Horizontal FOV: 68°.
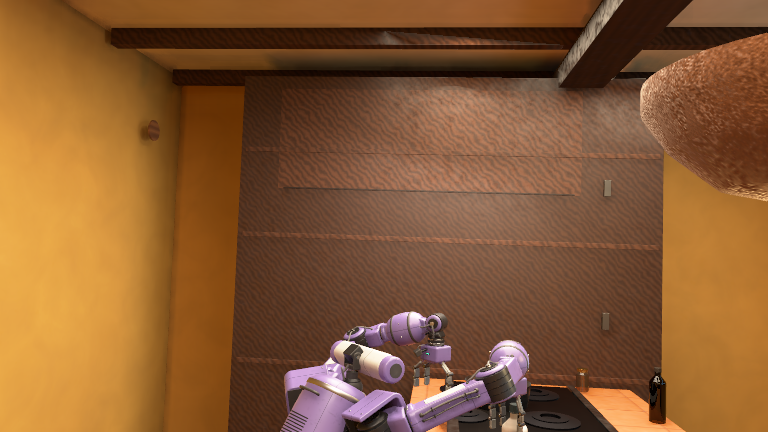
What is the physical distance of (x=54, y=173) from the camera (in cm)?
304.4

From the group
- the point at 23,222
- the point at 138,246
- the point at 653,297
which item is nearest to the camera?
the point at 23,222

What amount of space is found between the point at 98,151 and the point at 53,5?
0.83 meters

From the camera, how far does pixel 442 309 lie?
354.0cm

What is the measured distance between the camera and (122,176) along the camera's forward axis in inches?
145.46

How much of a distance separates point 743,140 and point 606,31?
1.33 m

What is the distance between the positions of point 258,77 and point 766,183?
298.4 cm

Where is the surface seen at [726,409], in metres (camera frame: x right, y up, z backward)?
(2.378, -1.343, -3.978)

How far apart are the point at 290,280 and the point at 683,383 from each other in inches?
111.16

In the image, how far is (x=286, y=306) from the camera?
363.4cm

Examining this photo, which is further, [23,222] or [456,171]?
[456,171]

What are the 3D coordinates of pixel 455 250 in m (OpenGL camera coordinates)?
(0.443, -0.214, -3.553)

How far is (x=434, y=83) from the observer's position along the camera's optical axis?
3.62 m

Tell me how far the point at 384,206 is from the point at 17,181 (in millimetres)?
1968

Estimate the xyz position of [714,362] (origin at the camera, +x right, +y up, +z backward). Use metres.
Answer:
(2.309, -1.023, -4.002)

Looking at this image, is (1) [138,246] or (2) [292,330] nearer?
(2) [292,330]

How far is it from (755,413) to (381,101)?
10.955 ft

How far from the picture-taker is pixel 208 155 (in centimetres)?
443.8

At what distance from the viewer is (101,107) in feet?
11.30

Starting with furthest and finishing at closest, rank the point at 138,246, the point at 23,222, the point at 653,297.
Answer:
the point at 138,246 → the point at 653,297 → the point at 23,222

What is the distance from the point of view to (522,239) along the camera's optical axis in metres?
3.52

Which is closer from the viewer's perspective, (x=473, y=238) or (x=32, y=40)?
(x=32, y=40)

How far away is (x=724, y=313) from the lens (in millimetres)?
4014
